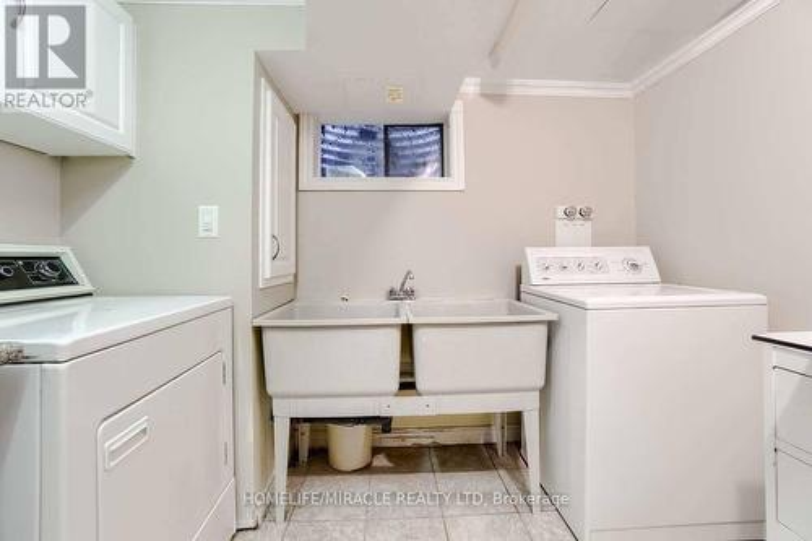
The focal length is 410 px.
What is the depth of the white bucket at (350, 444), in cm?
213.7
